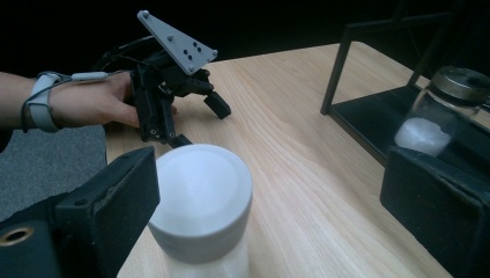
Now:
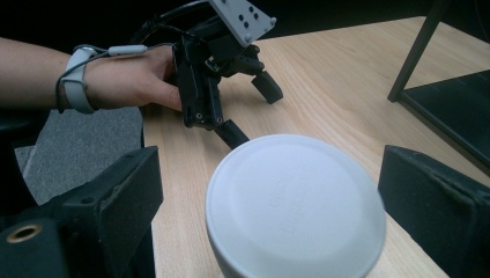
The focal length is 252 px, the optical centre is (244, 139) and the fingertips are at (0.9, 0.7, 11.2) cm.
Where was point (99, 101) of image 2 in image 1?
[64, 121]
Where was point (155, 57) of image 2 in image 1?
[115, 82]
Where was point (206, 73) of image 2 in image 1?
[159, 96]
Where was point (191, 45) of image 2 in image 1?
[146, 73]
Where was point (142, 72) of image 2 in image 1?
[104, 95]
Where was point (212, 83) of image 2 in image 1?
[165, 104]
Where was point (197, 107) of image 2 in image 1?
[151, 124]
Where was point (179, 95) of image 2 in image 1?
[137, 114]
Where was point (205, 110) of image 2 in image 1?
[159, 127]
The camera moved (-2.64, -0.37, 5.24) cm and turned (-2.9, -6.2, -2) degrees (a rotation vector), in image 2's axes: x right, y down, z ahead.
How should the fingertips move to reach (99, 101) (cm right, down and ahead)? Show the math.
In image 1: (64, 121)
Lens distortion: small
Without the rotation = (64, 121) rotated by (2.9, 6.2, 2) degrees = (102, 104)
Parallax in x = 102 − 99 = 3 px, too small to triangulate
Depth by eye ≈ 28.5 cm
Right of the camera = (x − centre x) × depth ÷ focal length = (99 − 244) × 28.5 ÷ 252 = -16.4 cm
Down from the camera = (y − centre y) × depth ÷ focal length = (101 − 139) × 28.5 ÷ 252 = -4.3 cm
Offset = (right, down, depth) − fingertips = (-16.4, -4.3, 28.5) − (0.9, 0.7, 11.2) = (-17.3, -5.0, 17.3) cm
Between the fingers? no
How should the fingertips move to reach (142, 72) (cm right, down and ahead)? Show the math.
In image 1: (104, 95)
Lens distortion: small
Without the rotation = (104, 95) rotated by (2.9, 6.2, 2) degrees = (138, 80)
Parallax in y = 80 − 72 = 8 px, too small to triangulate
Depth by eye ≈ 27.5 cm
Right of the camera = (x − centre x) × depth ÷ focal length = (142 − 244) × 27.5 ÷ 252 = -11.1 cm
Down from the camera = (y − centre y) × depth ÷ focal length = (72 − 139) × 27.5 ÷ 252 = -7.3 cm
Offset = (right, down, depth) − fingertips = (-11.1, -7.3, 27.5) − (0.9, 0.7, 11.2) = (-12.0, -8.0, 16.3) cm
Between the fingers? no
